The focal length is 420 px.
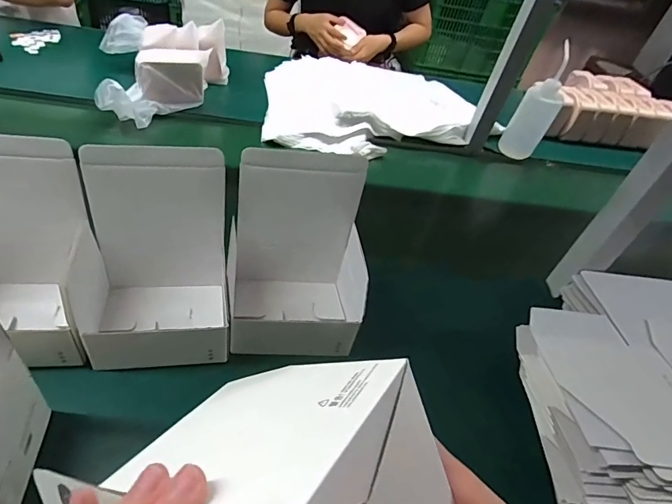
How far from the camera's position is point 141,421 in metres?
0.427

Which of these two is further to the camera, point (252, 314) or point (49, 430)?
point (252, 314)

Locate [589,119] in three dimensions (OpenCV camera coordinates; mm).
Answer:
(614, -324, 1106)

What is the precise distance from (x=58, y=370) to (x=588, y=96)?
123.7cm

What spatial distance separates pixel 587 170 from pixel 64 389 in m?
1.075

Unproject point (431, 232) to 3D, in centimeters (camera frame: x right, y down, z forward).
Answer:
(22.4, -4.8, 104.4)

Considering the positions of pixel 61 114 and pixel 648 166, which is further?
pixel 61 114

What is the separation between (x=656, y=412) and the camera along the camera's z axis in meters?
0.442

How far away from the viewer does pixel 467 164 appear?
103.1cm

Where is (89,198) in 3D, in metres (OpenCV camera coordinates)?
(-0.261, -0.057, 0.426)

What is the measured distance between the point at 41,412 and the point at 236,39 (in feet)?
7.354

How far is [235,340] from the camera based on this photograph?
0.489 meters

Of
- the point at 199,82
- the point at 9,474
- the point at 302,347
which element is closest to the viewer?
the point at 9,474

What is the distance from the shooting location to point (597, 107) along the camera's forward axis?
42.83 inches

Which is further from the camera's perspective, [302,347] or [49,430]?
[302,347]

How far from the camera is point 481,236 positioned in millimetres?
1005

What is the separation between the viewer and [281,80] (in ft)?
3.398

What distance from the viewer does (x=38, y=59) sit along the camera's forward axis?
961 mm

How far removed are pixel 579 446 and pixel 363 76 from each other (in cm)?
99.2

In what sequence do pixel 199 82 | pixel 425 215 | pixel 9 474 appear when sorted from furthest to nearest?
pixel 425 215, pixel 199 82, pixel 9 474

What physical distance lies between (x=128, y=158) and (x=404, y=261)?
64.5 centimetres

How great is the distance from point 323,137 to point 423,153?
0.248 meters

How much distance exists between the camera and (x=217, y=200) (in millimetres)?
461
